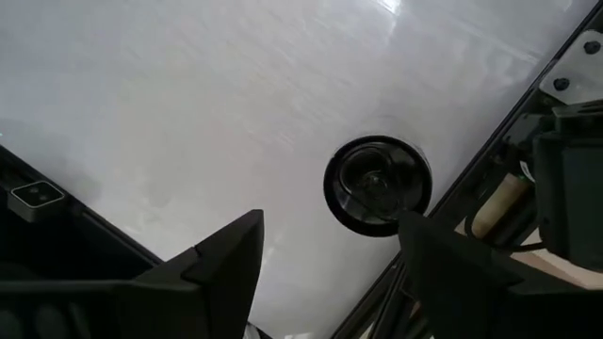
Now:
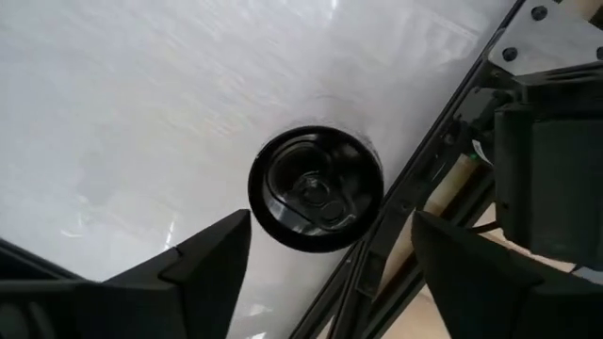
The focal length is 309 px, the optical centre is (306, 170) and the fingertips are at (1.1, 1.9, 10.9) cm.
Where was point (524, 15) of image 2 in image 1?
[577, 49]
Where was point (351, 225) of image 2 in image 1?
[404, 215]
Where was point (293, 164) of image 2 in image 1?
[360, 164]
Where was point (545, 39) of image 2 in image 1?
[597, 71]
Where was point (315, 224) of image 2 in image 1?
[373, 213]
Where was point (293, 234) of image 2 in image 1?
[356, 221]
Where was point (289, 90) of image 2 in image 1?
[351, 109]
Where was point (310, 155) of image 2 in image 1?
[375, 157]
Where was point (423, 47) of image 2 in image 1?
[483, 73]
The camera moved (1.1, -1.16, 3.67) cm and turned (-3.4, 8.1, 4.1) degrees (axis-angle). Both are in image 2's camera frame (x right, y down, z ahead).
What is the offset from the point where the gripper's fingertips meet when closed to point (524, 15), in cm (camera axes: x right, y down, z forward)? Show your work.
Same point in image 1: (577, 49)
Lens distortion: small
Without the rotation = (577, 49) rotated by (3.4, -8.1, -4.1) degrees = (505, 25)
Parallax in x = 505 − 524 = -19 px
Pixels from centre = 505 − 306 = 199 px
Depth = (focal length × move right − pixels from centre × move ahead) / parallax = (309 × 1.1 − 199 × 3.67) / (-19) = (339.9 − 730.33) / (-19) = -390.43 / (-19) = 20.5 cm
Right of the camera ≈ 14.7 cm
Down from the camera ≈ -10.4 cm
From the fingertips = (right, down, depth) − fingertips = (14.7, -10.4, 20.5) − (1.1, 1.9, 10.9) = (13.6, -12.3, 9.6) cm
Between the fingers? no
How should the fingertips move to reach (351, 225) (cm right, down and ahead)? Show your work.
Same point in image 1: (404, 215)
Lens distortion: small
Without the rotation = (404, 215) rotated by (3.4, -8.1, -4.1) degrees = (359, 190)
Parallax in y = 190 − 225 = -35 px
Pixels from centre = 190 − 170 = 20 px
Depth = (focal length × move down − pixels from centre × move ahead) / parallax = (309 × (-1.16) − 20 × 3.67) / (-35) = (-358.44 − 73.4) / (-35) = -431.84 / (-35) = 12.3 cm
Right of the camera = (x − centre x) × depth / focal length = (351 − 306) × 12.3 / 309 = 1.8 cm
Down from the camera = (y − centre y) × depth / focal length = (225 − 170) × 12.3 / 309 = 2.2 cm
From the fingertips = (right, down, depth) − fingertips = (1.8, 2.2, 12.3) − (1.1, 1.9, 10.9) = (0.7, 0.3, 1.4) cm
Between the fingers? maybe
